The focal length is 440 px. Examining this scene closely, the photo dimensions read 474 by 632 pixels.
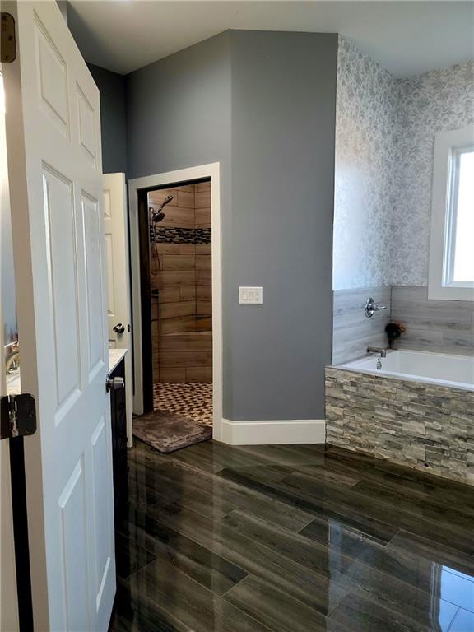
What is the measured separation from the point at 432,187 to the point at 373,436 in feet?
7.16

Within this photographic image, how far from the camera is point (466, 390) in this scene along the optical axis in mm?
2678

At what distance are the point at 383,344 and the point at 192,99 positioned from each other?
2.55 metres

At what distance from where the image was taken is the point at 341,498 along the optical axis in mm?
2553

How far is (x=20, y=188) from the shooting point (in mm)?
864

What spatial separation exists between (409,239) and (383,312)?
2.26 ft

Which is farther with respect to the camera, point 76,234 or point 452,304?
point 452,304

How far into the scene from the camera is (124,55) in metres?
3.36

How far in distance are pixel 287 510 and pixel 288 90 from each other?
107 inches

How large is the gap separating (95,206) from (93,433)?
30.1 inches

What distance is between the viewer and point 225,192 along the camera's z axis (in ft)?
10.4

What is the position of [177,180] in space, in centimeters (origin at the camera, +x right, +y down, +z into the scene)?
(-46, -105, 343)

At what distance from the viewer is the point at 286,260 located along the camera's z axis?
3.21m

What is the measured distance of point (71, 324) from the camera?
1179 millimetres

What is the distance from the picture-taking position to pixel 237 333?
324 centimetres

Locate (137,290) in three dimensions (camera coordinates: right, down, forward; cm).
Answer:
(-86, -22, 382)

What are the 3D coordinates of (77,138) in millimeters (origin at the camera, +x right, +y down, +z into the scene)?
(-468, -521, 1304)

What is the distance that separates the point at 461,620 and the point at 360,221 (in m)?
2.67

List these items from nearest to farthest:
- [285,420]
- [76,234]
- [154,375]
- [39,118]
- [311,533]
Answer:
[39,118]
[76,234]
[311,533]
[285,420]
[154,375]

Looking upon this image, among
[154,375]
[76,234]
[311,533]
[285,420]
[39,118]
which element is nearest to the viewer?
[39,118]

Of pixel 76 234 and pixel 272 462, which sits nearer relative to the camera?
pixel 76 234

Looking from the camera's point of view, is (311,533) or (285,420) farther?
(285,420)

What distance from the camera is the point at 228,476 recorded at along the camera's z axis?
2.81m
